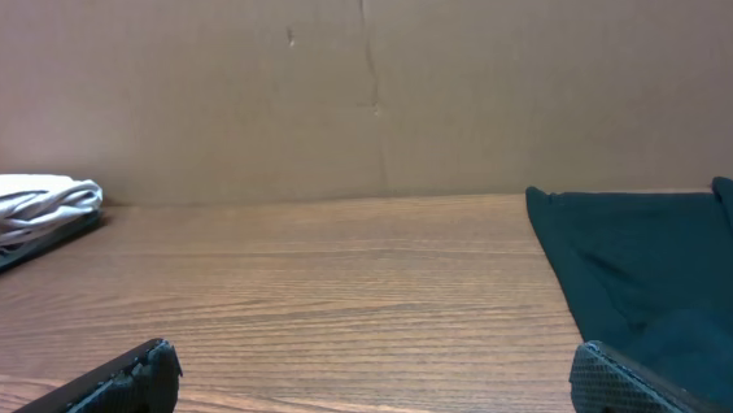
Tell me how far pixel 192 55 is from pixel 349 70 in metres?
0.224

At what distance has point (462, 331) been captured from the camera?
1.199 feet

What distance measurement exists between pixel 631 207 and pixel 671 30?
21.2cm

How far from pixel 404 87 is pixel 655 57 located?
1.014 feet

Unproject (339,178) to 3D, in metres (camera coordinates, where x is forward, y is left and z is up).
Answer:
(0.653, 0.042, 0.043)

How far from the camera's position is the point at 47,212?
0.606 m

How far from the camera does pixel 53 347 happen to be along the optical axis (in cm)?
41.5

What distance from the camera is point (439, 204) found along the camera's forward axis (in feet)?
1.980

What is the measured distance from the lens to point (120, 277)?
1.731 feet

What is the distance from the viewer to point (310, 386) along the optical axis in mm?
331

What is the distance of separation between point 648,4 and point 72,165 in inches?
35.00

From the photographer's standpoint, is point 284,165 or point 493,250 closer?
point 493,250

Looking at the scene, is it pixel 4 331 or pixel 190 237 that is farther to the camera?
pixel 190 237

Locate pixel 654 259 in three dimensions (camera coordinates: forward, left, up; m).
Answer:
(0.407, -0.285, -0.052)

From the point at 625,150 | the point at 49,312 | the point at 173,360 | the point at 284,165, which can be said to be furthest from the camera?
the point at 284,165

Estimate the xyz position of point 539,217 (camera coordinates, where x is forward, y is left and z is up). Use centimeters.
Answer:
(51.8, -21.5, -1.4)

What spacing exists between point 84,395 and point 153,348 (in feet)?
0.065

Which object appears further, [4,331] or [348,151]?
[348,151]

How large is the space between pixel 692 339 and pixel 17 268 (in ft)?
2.533

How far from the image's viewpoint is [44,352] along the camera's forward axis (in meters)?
0.410

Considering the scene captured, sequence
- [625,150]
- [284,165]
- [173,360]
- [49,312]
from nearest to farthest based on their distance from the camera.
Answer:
[173,360]
[49,312]
[625,150]
[284,165]

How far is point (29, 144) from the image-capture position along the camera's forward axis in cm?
72.6

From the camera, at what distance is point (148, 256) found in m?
0.570
